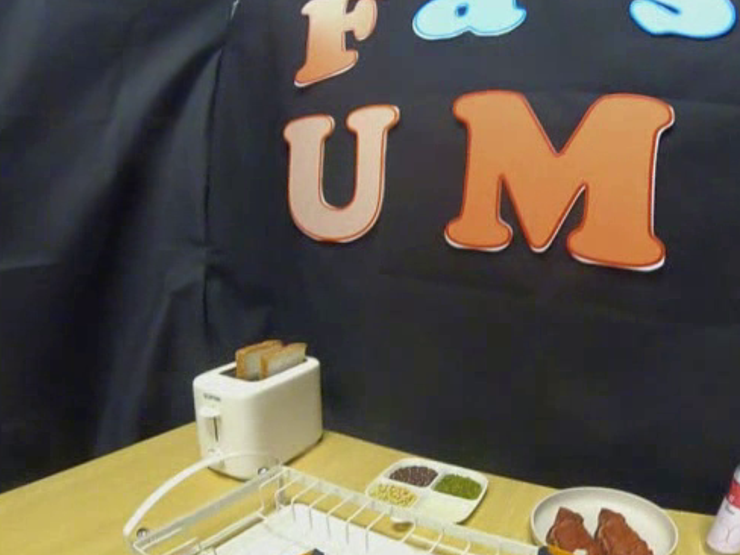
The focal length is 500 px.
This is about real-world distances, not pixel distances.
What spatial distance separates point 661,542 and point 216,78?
137.1cm

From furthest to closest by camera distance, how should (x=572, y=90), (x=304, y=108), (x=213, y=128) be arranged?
(x=213, y=128) > (x=304, y=108) > (x=572, y=90)

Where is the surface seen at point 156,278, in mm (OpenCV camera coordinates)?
(-481, -14, 1054)

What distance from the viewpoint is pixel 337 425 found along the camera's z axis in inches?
38.55

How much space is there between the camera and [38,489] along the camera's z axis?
0.54 meters

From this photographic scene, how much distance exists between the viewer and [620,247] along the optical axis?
638 mm

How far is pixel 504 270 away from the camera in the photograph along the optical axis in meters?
0.75

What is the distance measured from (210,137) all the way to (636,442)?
3.731ft

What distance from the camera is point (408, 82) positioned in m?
0.84

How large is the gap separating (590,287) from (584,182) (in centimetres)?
17.7

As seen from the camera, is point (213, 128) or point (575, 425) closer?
point (575, 425)

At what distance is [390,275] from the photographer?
0.88 m

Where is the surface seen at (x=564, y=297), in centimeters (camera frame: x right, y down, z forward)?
(28.4, 2.9, 69.0)

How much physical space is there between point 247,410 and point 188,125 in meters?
0.82

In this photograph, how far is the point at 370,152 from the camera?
893mm

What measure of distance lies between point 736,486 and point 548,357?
360 mm

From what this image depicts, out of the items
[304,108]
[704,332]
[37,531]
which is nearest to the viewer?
[37,531]

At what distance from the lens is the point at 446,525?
0.43 meters

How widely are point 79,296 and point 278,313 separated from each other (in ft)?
1.44

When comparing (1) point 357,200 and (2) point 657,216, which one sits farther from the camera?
(1) point 357,200

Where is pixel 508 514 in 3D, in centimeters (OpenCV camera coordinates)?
(17.4, 34.6, 55.0)

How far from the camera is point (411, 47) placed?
83.9cm
